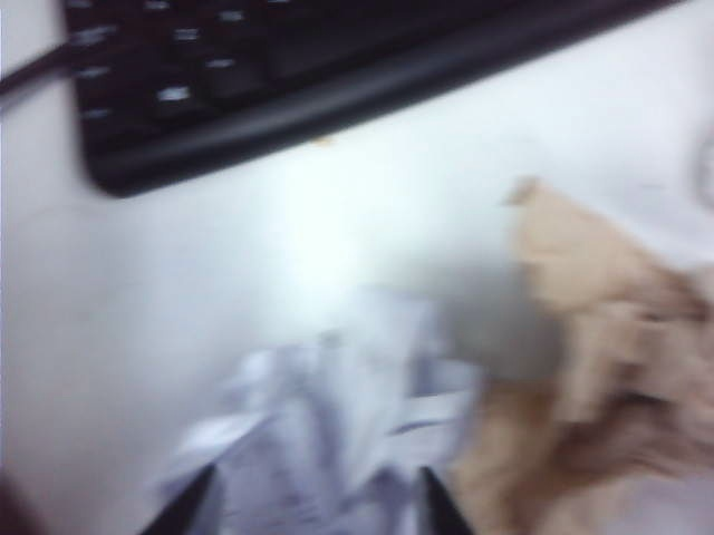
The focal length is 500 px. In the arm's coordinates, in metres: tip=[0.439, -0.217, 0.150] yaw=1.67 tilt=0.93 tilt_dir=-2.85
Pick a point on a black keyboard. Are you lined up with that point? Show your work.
Black keyboard: at (279, 66)
Spot straight below the gripper: (375, 477)
Error right in the picture ≈ -0.032 m
Error up in the picture ≈ 0.133 m
Picture right, in the arm's axes = (cos(yaw), sin(yaw)) = (cos(1.67), sin(1.67)) = (-0.099, 0.995)
Picture up, in the arm's axes = (-sin(yaw), cos(yaw)) = (-0.995, -0.099)
Move = error right · picture right + error up · picture up = -0.032 · (-0.099, 0.995) + 0.133 · (-0.995, -0.099) = (-0.129, -0.045) m
New position = tip + move = (0.439, -0.217) + (-0.129, -0.045) = (0.310, -0.262) m
Length of the move = √((-0.129)² + (-0.045)²) = 0.137 m
Lined up (within 0.02 m)? 0.137 ≥ 0.02, so no
